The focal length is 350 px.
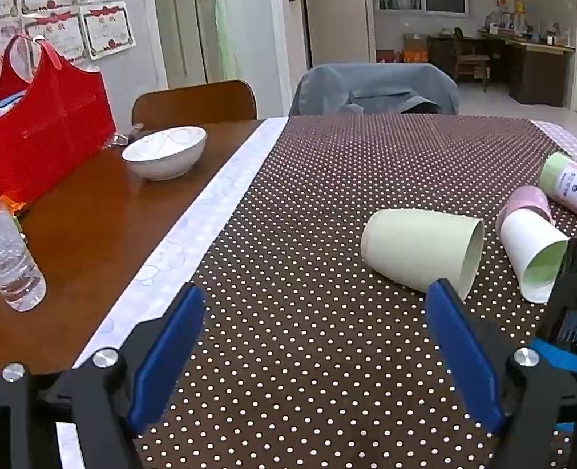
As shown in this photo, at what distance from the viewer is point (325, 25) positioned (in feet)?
10.93

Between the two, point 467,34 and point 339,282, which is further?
point 467,34

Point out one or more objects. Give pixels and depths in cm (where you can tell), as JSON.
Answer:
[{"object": "dotted tablecloth", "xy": [339, 269], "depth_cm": 37.9}, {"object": "spray bottle", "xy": [2, 245]}, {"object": "pale green cup", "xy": [421, 254], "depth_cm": 29.1}, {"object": "white bowl", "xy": [164, 152]}, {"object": "red bag", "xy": [43, 131], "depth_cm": 61.6}]

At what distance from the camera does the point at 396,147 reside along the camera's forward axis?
0.62 meters

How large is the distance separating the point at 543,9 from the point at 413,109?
407.7 centimetres

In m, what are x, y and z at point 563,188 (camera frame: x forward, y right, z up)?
(0.375, 0.378, 0.052)

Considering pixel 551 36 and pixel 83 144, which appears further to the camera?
pixel 551 36

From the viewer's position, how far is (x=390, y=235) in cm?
31.9

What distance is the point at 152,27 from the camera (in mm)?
1245

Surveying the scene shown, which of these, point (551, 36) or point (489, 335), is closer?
point (489, 335)

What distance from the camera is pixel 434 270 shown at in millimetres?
281

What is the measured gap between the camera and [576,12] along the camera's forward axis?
87.22 inches

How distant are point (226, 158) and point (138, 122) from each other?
0.52m

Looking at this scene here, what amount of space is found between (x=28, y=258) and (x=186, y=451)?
1.077 ft

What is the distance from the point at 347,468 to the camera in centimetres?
20.5

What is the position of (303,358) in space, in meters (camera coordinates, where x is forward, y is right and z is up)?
(0.291, 0.012, -0.108)

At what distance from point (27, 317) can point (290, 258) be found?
0.35 meters

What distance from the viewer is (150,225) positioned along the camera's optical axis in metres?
0.50
